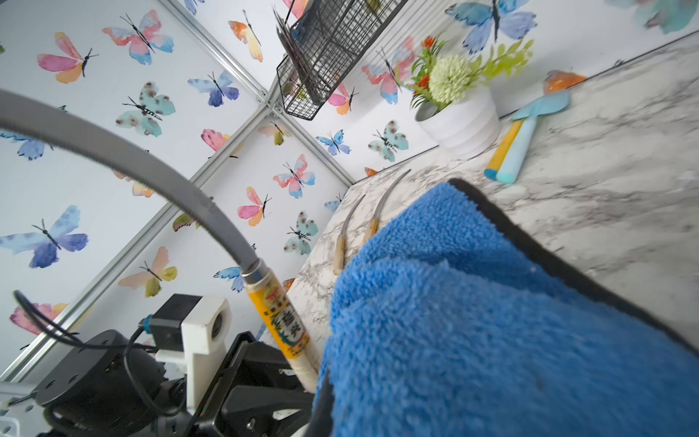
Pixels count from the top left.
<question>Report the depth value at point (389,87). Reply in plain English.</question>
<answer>The depth is 58.9 centimetres.</answer>
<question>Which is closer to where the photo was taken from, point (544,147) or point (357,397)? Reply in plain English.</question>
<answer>Point (357,397) is nearer the lens.</answer>
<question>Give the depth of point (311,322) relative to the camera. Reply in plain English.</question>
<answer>Point (311,322) sits about 53.7 centimetres away.</answer>
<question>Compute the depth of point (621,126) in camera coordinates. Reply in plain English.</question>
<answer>I'd estimate 28.6 centimetres.</answer>
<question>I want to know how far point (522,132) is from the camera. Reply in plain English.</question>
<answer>It's about 36.8 centimetres away.</answer>
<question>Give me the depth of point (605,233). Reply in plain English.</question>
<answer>Looks like 23.4 centimetres.</answer>
